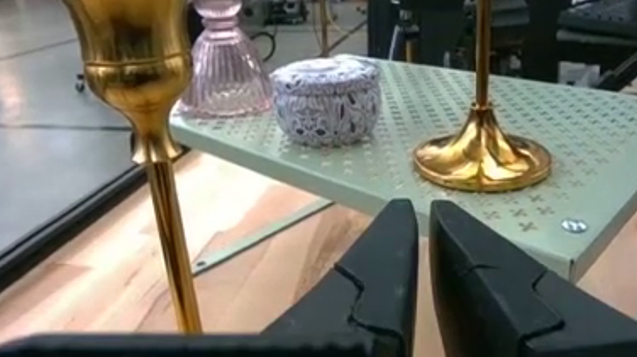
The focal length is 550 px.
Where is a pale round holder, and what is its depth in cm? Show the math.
Location: (329, 97)
Opposite edges: (276, 109), (380, 95)
Size in the image = √((380 - 276)² + (109 - 95)²) = 105 px
True size ≈ 6.0 cm
Distance from the camera = focal length · true size / size in the image = 550 · 6.0 / 105 = 31.4 cm
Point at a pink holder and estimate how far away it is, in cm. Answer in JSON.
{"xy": [217, 56], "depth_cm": 36.7}
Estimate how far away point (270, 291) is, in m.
0.409
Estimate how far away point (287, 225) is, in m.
0.487
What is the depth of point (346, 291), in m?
0.069
